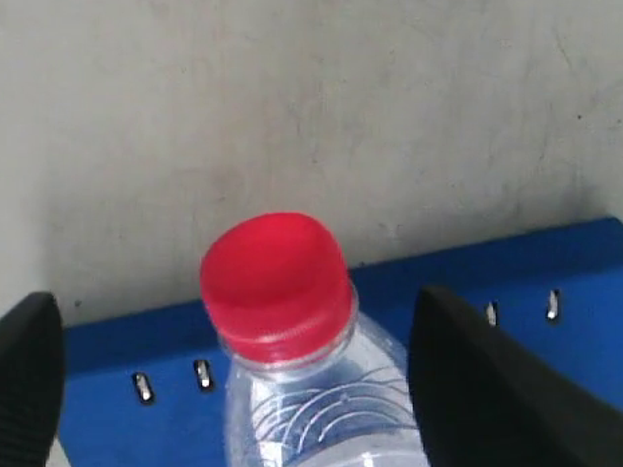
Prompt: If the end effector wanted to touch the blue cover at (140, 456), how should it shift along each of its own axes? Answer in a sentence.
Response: Move the gripper 3.1 cm to the left, 9.4 cm down and 6.8 cm forward.

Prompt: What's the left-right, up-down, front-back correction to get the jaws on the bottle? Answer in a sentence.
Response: The move is 2.0 cm to the right, 4.2 cm down and 2.2 cm forward.

